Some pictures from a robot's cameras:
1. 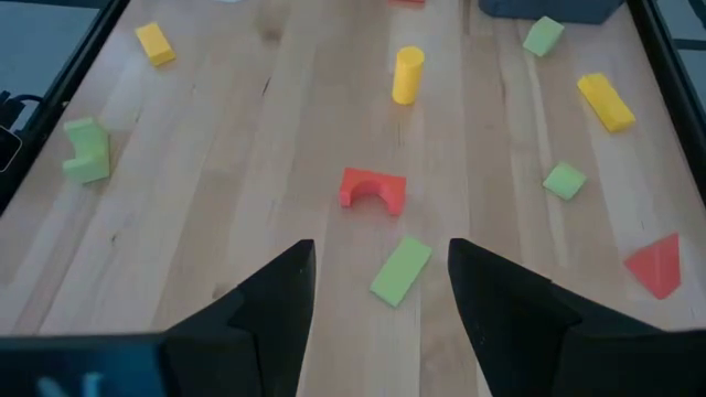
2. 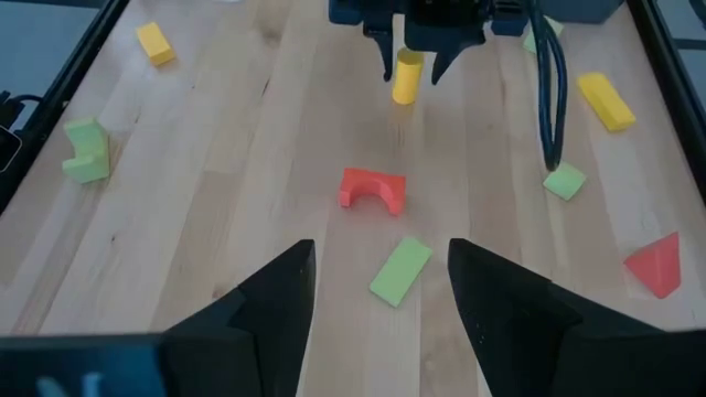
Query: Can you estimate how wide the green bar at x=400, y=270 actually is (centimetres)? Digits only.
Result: 2.9
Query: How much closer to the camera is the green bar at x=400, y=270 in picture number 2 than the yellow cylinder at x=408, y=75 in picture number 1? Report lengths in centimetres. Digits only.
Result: 6.2
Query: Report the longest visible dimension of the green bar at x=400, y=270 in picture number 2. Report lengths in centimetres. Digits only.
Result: 6.3
